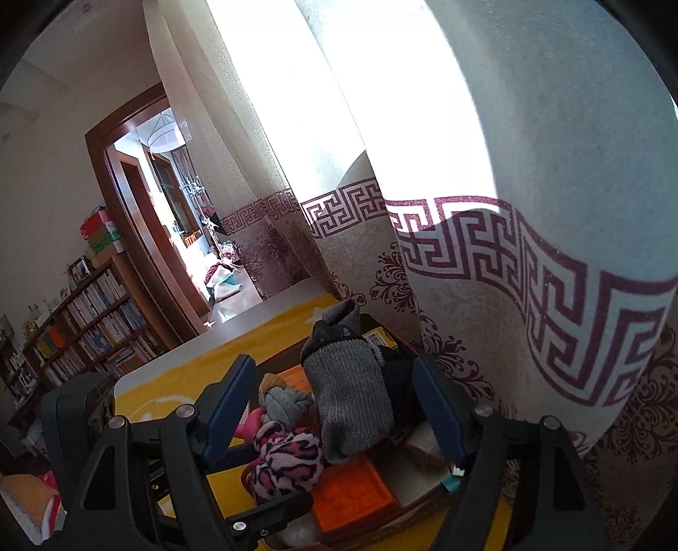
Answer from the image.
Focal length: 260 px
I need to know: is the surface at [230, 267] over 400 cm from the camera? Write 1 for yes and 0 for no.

0

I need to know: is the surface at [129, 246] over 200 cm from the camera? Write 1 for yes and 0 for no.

0

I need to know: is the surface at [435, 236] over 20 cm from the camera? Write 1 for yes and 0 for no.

0

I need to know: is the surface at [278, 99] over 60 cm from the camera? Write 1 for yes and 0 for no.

0

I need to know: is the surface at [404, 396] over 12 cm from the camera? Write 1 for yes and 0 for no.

1

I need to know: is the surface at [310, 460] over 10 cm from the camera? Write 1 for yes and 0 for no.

1

